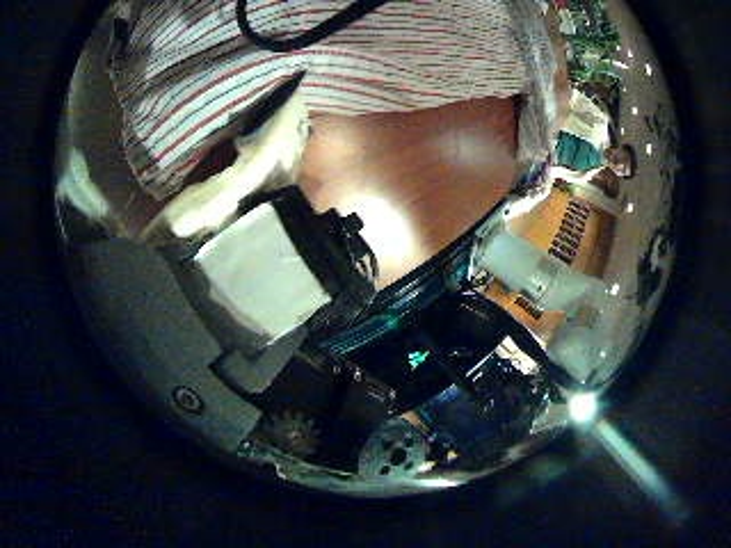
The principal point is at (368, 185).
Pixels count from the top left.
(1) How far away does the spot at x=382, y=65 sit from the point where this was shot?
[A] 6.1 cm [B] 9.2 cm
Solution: A
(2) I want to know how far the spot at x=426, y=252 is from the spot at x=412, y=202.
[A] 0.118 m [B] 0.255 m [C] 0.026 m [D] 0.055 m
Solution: D
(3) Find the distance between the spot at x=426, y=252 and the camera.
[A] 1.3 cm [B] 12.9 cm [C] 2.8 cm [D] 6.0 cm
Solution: B
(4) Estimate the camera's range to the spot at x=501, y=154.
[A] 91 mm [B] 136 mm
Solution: B
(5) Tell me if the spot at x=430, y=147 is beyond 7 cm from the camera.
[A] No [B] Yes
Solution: B
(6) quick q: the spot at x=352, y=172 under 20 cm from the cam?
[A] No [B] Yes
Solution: B
